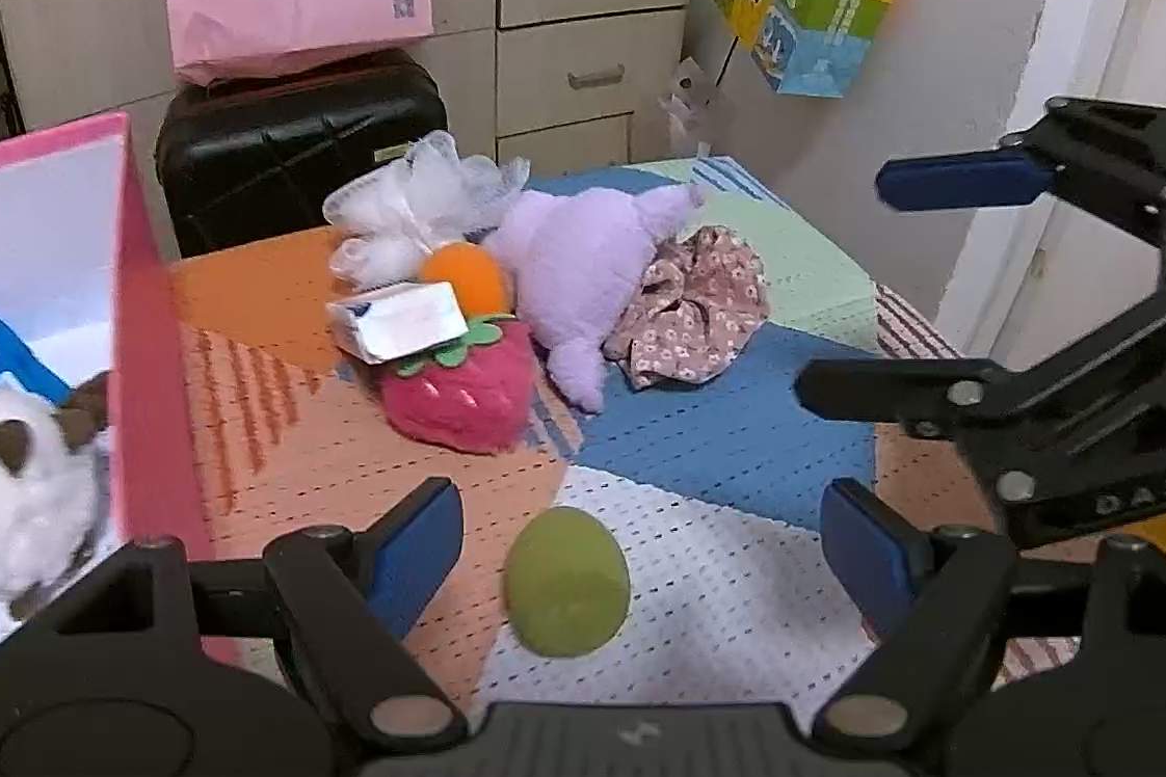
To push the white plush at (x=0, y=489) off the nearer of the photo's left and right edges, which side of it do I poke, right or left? Right
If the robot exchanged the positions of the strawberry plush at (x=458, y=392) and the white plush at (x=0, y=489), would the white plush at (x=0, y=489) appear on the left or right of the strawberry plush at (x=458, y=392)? Right
